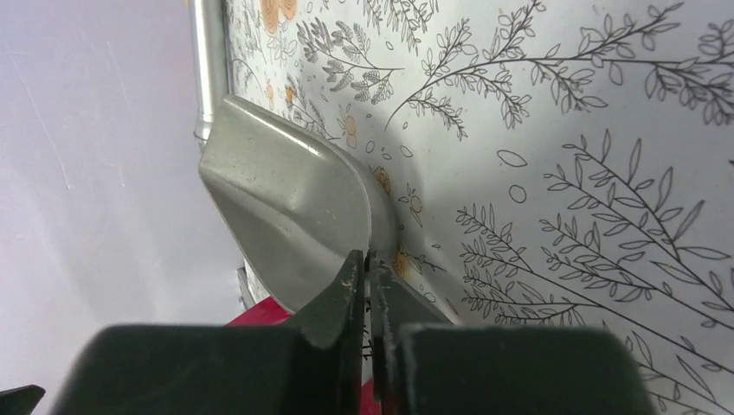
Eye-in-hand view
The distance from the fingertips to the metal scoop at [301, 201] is 0.08 m.
